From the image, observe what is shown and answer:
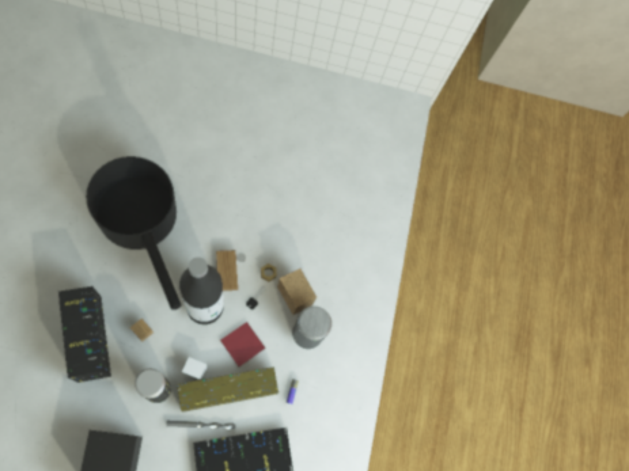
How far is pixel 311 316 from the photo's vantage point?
119.9 cm

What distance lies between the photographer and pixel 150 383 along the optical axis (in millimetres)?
1110

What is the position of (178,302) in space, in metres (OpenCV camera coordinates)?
(-0.253, 0.125, 1.176)

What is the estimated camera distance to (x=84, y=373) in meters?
1.146

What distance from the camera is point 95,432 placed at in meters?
1.123

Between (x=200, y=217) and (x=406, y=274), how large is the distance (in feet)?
2.955

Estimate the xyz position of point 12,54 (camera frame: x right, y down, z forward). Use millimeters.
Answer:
(-668, -397, 1432)

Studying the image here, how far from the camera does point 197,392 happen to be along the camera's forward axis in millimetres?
1204

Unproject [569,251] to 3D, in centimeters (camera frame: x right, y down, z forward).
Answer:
(86.6, 5.8, 216.4)

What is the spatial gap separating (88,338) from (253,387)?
322 millimetres

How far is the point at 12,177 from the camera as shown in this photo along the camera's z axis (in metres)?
1.341

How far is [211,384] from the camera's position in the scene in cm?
121.3

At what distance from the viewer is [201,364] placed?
1.224 m

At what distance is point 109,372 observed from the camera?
1.216m
